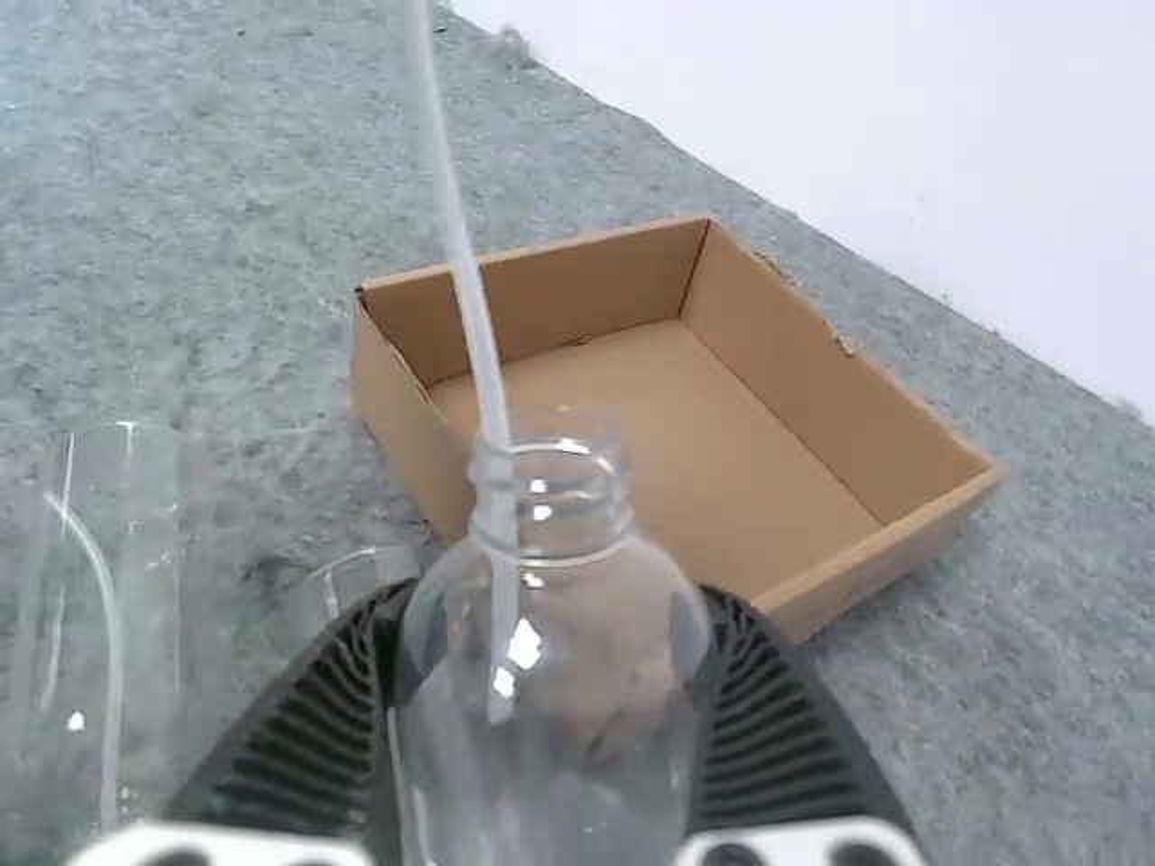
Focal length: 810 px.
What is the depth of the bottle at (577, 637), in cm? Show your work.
Actual size ≈ 4.1 cm
Edge pixels: (401, 637), (710, 637)
Size in the image = 710 − 401 = 309 px
Distance = focal length × actual size ÷ size in the image = 810 × 4.1 ÷ 309 = 10.7 cm
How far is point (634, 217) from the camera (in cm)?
41.5
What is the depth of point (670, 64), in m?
0.467
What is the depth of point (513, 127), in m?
0.450
